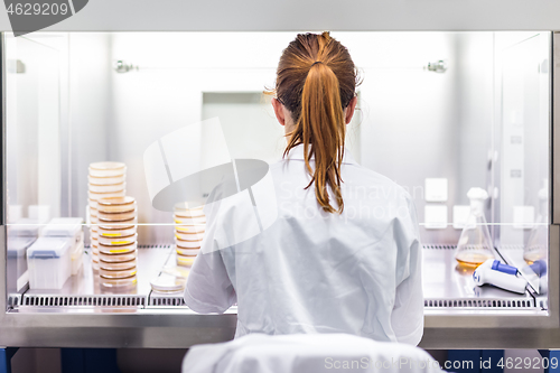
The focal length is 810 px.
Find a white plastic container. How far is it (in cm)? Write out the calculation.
Position in the image: (49, 262)
Edges: (40, 288), (57, 238)
Size in pixels = √((57 − 40)² + (288 − 238)²) = 53 px
Physical size ≈ 12.0 cm
Distance = focal length × physical size ÷ size in pixels = 810 × 12.0 ÷ 53 = 183.4 cm
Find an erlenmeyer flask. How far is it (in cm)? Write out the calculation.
Position in the image: (475, 233)
Edges: (473, 266), (478, 188)
Size in pixels = √((478 − 473)² + (266 − 188)²) = 78 px
Physical size ≈ 19.2 cm
Distance = focal length × physical size ÷ size in pixels = 810 × 19.2 ÷ 78 = 199.4 cm
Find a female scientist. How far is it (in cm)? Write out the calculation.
Position in the image: (317, 223)
Edges: (317, 330), (319, 35)
Size in pixels = √((319 − 317)² + (330 − 35)²) = 295 px
Physical size ≈ 50.6 cm
Distance = focal length × physical size ÷ size in pixels = 810 × 50.6 ÷ 295 = 138.9 cm
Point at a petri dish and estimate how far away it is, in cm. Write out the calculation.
Position in the image: (117, 216)
Edges: (98, 218), (136, 214)
Size in pixels = √((136 − 98)² + (218 − 214)²) = 38 px
Physical size ≈ 8.8 cm
Distance = focal length × physical size ÷ size in pixels = 810 × 8.8 ÷ 38 = 187.6 cm
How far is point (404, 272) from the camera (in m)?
1.424
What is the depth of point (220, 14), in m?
1.722
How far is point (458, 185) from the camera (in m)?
2.123
